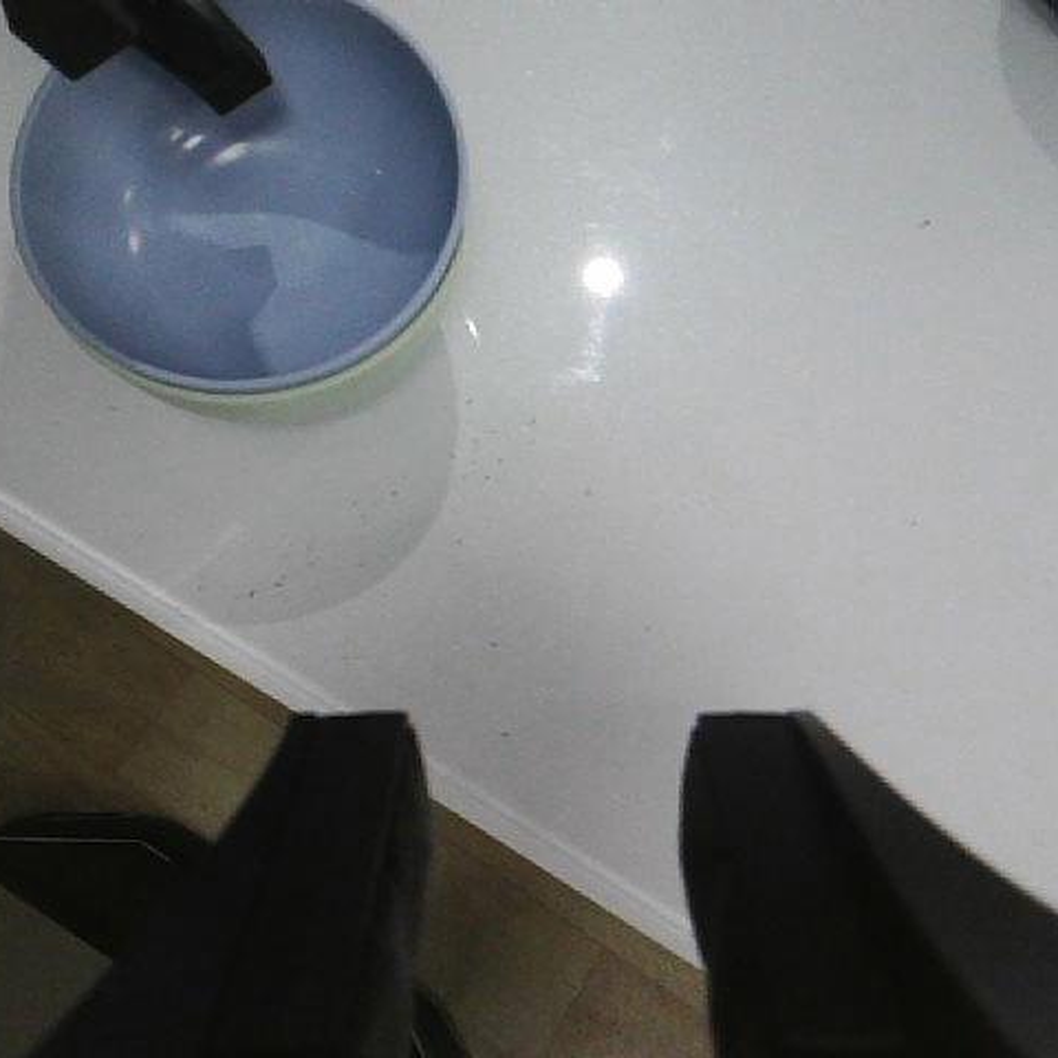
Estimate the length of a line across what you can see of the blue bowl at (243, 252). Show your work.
Real size: about 13.1 cm
Edges: (39, 288), (453, 117)
Apparent size = sqrt((453 - 39)^2 + (288 - 117)^2) = 448 px
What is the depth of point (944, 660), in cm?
35.0
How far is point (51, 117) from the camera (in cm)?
33.0
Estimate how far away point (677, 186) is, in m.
0.414
